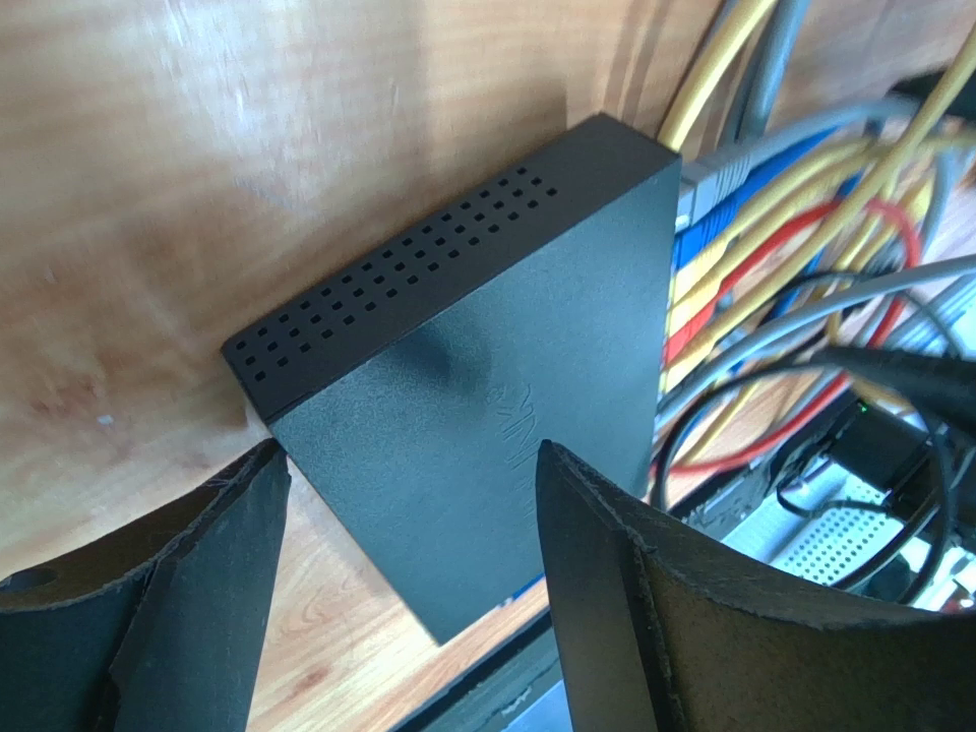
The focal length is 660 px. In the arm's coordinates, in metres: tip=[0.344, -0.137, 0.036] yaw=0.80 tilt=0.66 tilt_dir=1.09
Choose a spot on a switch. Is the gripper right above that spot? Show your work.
Switch: at (487, 367)
Spot straight below the gripper: (406, 451)
Error right in the picture ≈ 0.021 m
Error up in the picture ≈ 0.016 m
Picture right, in the arm's axes = (cos(yaw), sin(yaw)) = (cos(0.80), sin(0.80)) = (0.697, 0.717)
Picture up, in the arm's axes = (-sin(yaw), cos(yaw)) = (-0.717, 0.697)
Move = error right × picture right + error up × picture up = 0.021 × (0.697, 0.717) + 0.016 × (-0.717, 0.697) = (0.003, 0.026) m
New position = tip + move = (0.344, -0.137) + (0.003, 0.026) = (0.347, -0.111) m
Distance to move = √(0.003² + 0.026²) = 0.026 m
Lined up (within 0.02 m)? 0.026 ≥ 0.02, so no
